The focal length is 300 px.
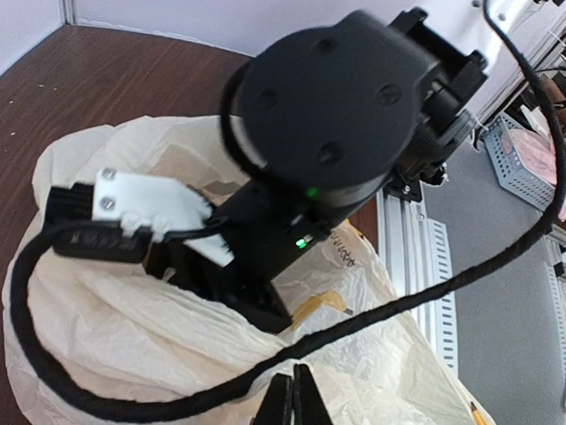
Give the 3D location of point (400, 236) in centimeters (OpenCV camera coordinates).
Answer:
(16.0, 3.2, 38.7)

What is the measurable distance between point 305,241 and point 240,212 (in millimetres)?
38

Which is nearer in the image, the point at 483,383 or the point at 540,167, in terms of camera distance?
the point at 483,383

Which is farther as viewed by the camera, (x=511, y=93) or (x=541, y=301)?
(x=511, y=93)

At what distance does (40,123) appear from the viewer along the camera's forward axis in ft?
1.06

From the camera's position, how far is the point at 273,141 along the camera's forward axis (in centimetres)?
8.6

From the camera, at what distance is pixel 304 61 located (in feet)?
0.28

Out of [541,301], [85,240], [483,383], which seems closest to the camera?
[85,240]

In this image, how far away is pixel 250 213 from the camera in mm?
156

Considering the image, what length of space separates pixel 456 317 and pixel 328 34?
0.39m

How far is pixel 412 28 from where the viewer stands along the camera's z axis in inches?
5.45

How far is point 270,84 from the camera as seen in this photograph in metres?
0.09

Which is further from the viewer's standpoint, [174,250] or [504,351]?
[504,351]

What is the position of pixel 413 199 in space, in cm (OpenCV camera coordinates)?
(19.7, -2.1, 42.6)

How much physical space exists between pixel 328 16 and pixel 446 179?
37.5 cm

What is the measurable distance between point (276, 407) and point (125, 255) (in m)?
0.09

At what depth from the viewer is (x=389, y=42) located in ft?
0.26

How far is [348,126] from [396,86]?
0.064ft

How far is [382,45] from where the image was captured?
0.08 metres

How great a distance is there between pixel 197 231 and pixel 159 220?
1.9 centimetres

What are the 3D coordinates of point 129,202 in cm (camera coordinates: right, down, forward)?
(-6.8, -0.5, 12.2)

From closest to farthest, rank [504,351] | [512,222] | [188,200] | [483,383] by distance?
[188,200] → [483,383] → [504,351] → [512,222]

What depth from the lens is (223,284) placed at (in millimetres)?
142
